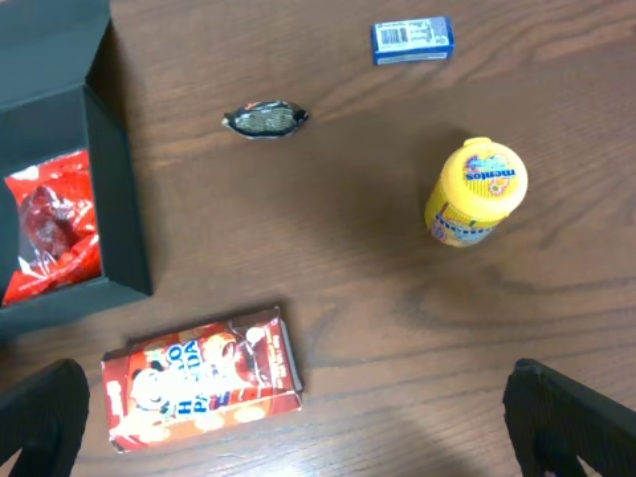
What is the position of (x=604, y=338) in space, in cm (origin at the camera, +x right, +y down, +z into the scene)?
(22.6, 7.9, 35.0)

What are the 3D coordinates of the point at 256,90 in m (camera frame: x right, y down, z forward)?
(-0.064, -0.153, 0.441)

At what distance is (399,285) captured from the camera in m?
0.371

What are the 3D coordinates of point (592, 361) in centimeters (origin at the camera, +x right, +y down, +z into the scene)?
(21.4, 9.5, 34.5)

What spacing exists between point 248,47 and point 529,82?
0.945 feet

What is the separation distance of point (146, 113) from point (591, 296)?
1.469 ft

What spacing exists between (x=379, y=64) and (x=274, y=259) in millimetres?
228

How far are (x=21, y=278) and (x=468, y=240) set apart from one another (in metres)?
0.362

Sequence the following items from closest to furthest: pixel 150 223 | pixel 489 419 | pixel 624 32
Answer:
pixel 489 419 < pixel 150 223 < pixel 624 32

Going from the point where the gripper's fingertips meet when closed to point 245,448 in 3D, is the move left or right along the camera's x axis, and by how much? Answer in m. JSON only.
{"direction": "left", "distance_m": 0.052}

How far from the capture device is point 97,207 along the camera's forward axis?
1.054 feet

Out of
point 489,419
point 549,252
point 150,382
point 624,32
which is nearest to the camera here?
point 150,382

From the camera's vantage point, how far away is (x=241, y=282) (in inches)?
14.89

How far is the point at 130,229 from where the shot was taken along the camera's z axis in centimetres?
37.2

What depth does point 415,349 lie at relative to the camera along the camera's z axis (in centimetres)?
35.4

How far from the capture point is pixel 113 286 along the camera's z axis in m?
0.319

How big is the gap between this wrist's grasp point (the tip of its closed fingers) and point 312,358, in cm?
26.9

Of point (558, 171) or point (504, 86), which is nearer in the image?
point (558, 171)

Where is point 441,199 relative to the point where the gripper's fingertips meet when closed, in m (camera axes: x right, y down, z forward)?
(0.096, -0.063, 0.227)

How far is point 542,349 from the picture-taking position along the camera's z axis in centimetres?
35.0

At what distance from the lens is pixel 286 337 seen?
32.8 centimetres

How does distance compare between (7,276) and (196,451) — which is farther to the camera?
(7,276)

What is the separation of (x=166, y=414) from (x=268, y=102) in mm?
282

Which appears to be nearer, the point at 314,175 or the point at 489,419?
the point at 489,419

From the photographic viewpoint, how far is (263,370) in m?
0.312

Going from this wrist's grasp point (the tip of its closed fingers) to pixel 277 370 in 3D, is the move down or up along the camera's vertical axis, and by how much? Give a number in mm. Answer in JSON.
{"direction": "down", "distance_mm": 61}

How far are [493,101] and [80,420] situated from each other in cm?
43.4
